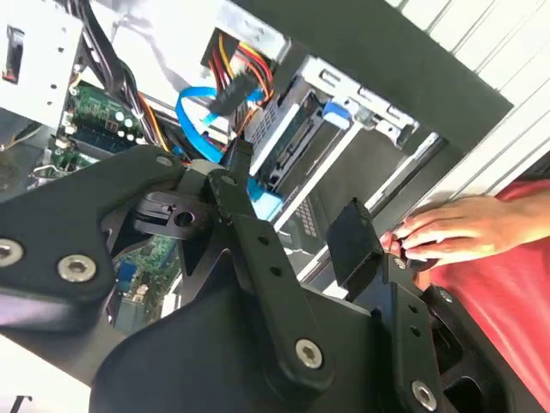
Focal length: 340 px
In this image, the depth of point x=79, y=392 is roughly 5 cm.
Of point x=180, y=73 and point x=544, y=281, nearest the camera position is point x=180, y=73.
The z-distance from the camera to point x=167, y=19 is 30 cm.
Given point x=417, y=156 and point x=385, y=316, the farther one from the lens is point x=417, y=156.
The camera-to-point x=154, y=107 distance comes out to 35 cm.
